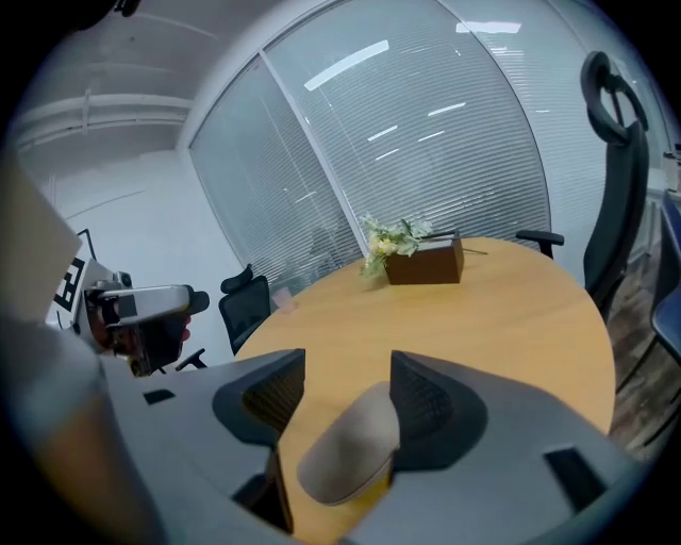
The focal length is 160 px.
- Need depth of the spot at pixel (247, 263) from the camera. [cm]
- 127 centimetres or so.
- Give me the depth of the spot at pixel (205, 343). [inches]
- It's 39 inches away.
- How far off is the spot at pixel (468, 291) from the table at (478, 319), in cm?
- Around 9 centimetres.
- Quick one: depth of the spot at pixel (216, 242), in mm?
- Its depth is about 1180 millimetres.
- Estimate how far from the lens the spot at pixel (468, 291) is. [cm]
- Looks like 29 centimetres.
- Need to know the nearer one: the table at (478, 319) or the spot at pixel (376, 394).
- That's the spot at pixel (376, 394).
